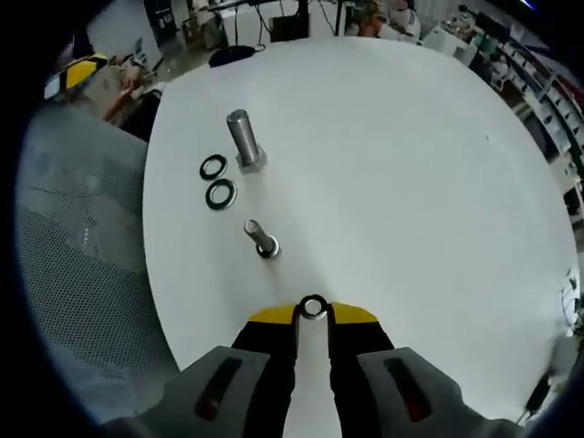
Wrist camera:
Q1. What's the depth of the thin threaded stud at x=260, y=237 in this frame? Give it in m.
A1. The depth is 0.123 m.

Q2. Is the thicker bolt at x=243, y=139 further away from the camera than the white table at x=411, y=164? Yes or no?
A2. No

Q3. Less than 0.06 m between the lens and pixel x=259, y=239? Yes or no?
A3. No

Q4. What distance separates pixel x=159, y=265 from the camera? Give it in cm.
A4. Approximately 16.3 cm.

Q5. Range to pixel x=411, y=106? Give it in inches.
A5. Roughly 10.1 in.

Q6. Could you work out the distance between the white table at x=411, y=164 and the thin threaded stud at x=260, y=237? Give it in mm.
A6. About 199 mm, straight-line.

